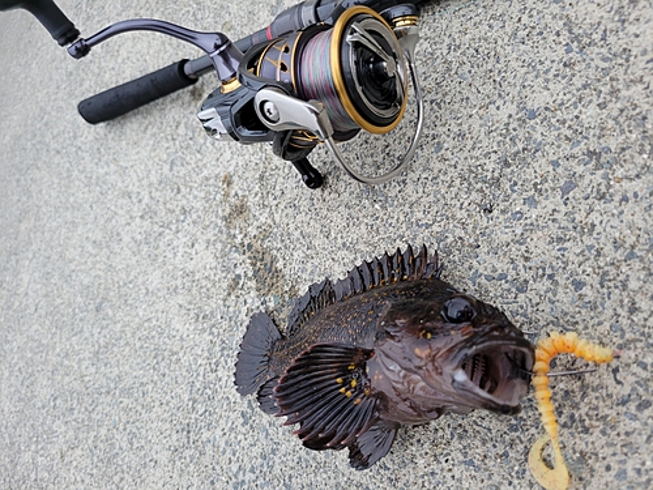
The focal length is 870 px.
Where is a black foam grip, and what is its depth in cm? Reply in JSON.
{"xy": [135, 93], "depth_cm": 51.8}
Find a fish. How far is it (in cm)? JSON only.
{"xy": [382, 356], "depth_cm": 32.0}
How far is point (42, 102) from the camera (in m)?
0.638
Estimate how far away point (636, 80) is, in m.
0.353
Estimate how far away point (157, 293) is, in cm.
49.7
